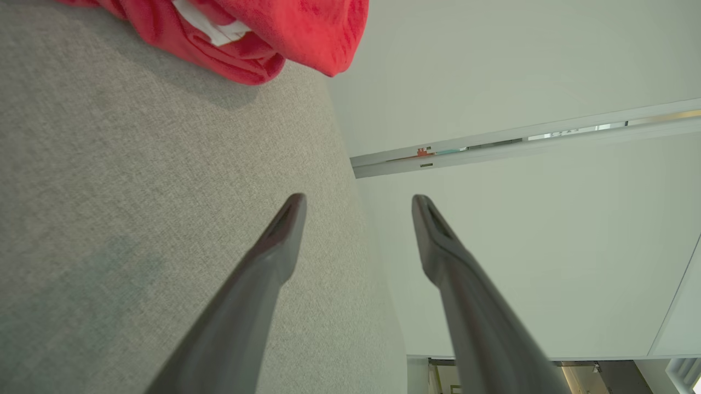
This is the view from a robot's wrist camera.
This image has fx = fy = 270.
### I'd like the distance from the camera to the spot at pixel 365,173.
0.817 m

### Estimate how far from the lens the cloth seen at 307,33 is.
0.142 m

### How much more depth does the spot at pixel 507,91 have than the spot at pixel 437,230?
0.539 m

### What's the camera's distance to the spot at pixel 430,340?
1.130 m

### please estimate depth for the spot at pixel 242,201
0.195 m

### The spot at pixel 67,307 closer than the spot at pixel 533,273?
Yes

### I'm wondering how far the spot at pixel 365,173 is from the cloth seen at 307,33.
0.680 m

